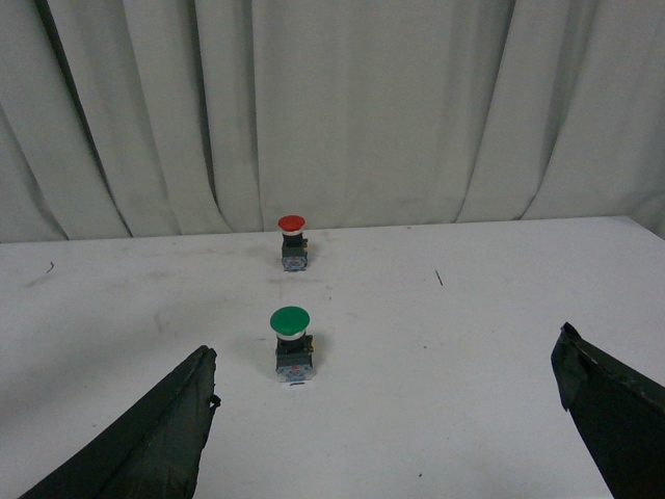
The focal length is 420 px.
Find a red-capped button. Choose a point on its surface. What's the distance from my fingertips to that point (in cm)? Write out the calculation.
Where the fingertips would meet: at (365, 347), depth ≈ 10.0 cm
Red-capped button: at (292, 222), depth ≈ 58.0 cm
Ahead = object depth - fingertip depth = 58.0 - 10.0 = 48.0 cm
Right of the fingertips ≈ -6.5 cm
Down from the fingertips ≈ -6.7 cm
Total distance = √(ahead² + right² + down²) = √(48.0² + (-6.5)² + (-6.7)²) = 48.9 cm
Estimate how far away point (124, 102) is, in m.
0.571
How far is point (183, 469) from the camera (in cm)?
8.7
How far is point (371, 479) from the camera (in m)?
0.337
